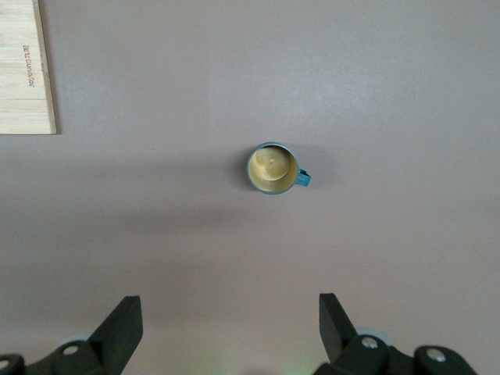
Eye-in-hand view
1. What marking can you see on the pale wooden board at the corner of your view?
It has a small line of reddish-brown lettering on it.
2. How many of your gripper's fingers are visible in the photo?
Two of your gripper's fingers are visible.
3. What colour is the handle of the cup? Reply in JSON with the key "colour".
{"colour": "blue"}
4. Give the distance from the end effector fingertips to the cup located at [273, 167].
420 mm.
